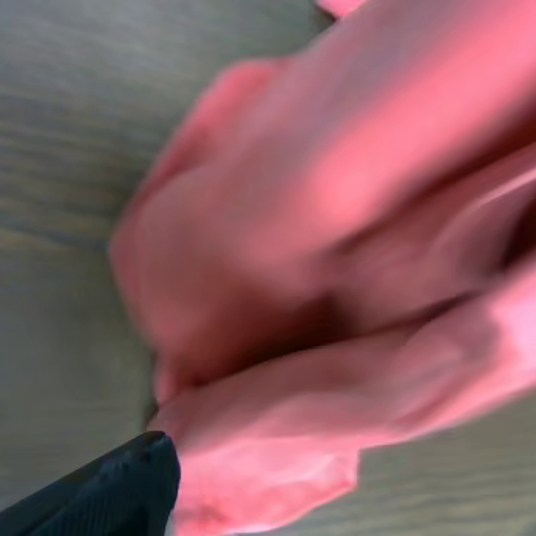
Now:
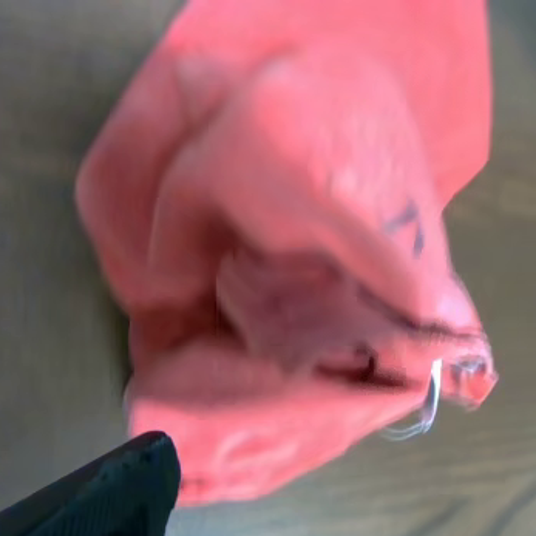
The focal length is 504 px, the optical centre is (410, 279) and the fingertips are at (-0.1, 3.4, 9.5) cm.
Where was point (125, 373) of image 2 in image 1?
[149, 412]
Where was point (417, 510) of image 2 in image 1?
out of view
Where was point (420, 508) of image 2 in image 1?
out of view
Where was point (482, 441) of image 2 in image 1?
[483, 481]
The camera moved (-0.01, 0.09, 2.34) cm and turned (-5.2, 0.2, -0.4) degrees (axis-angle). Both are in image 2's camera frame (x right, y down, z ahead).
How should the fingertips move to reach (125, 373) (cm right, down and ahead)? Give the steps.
Match in image 1: (149, 412)
Lens distortion: small
Corrected for the turn = (149, 412) rotated by (5.2, -0.2, 0.4) degrees = (151, 362)
Shift in x = 151 - 125 = 26 px
Pixels from centre = 151 - 410 = -259 px
Depth = (focal length * move right - pixels from centre * move ahead) / shift = (504 * (-0.01) - (-259) * 2.34) / 26 = (-5.04 - (-606.06)) / 26 = 601.02 / 26 = 23.1 cm
Right of the camera: about -13.2 cm
Down from the camera: about 4.4 cm
From the fingertips = (right, down, depth) - fingertips = (-13.2, 4.4, 23.1) - (-0.1, 3.4, 9.5) = (-13.1, 1.0, 13.6) cm
Is that point where the fingertips would close? no
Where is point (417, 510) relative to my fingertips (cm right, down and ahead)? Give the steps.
Match in image 1: out of view, so can't triangulate
Estimated depth: about 28.0 cm
Right of the camera: about 0.4 cm
Down from the camera: about 13.0 cm
From the fingertips = (right, down, depth) - fingertips = (0.4, 13.0, 28.0) - (-0.1, 3.4, 9.5) = (0.5, 9.6, 18.5) cm
Is that point where the fingertips would close? no
